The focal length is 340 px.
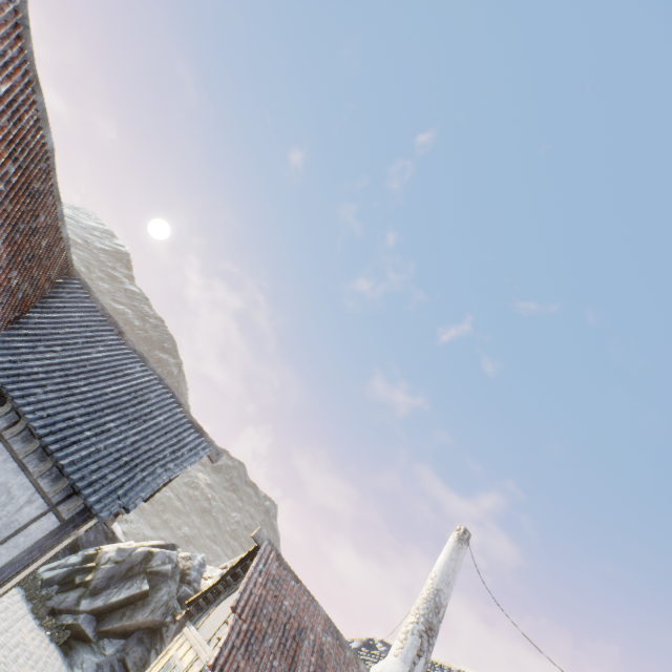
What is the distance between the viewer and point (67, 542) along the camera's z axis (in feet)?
27.1

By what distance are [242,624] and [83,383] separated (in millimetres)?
7010

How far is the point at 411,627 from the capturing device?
1157 cm

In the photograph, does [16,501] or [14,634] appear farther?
[14,634]

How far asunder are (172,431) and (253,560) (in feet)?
16.2

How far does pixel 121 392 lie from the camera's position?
9109 millimetres

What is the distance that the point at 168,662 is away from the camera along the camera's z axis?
29.7 ft

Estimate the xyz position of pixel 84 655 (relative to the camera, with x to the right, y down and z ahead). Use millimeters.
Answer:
(-8847, 11248, 11820)

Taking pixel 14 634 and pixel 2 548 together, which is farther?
pixel 14 634

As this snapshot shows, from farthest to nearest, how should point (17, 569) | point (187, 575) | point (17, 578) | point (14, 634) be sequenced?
point (187, 575) → point (14, 634) → point (17, 578) → point (17, 569)

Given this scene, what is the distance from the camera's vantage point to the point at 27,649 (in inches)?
373

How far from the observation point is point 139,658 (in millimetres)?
12602

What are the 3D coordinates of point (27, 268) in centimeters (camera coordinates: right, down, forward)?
(-728, -160, 793)

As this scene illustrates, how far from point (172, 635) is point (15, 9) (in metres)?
18.6

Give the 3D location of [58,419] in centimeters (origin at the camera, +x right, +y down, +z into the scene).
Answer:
(-595, 179, 720)

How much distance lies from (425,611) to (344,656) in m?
3.41

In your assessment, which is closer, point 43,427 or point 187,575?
point 43,427

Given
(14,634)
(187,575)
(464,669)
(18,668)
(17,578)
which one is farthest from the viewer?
(187,575)

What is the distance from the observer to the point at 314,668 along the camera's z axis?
357 inches

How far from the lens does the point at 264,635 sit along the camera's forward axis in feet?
27.7

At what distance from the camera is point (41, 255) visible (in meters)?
8.54

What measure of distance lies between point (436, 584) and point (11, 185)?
1693 centimetres

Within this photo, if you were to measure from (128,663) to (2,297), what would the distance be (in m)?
13.9
